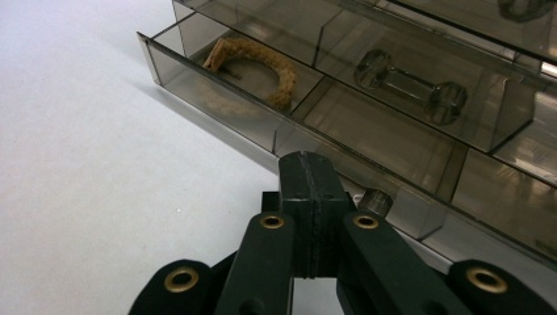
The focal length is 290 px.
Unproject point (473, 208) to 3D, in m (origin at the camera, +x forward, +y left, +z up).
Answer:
(0.125, -0.086, -0.022)

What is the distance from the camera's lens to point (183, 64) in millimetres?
138

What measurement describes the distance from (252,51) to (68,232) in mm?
126

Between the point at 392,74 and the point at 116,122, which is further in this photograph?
the point at 116,122

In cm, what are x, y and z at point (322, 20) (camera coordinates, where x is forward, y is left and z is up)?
(10.1, -1.6, 4.9)

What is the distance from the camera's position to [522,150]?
9.2cm

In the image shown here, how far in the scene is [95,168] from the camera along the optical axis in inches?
5.01

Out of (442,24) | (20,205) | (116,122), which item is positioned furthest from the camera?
(116,122)

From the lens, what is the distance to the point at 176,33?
15.5cm

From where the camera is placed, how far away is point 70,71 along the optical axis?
159 mm

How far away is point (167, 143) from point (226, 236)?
5.5 cm

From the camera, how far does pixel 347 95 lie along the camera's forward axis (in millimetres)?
162

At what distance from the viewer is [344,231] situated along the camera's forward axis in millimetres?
68

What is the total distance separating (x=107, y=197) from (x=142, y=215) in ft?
0.061

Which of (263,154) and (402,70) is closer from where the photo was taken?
(402,70)

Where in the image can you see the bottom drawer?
(217, 99)

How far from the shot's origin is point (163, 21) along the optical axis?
19.0 cm

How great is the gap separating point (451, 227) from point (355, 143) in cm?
5.6
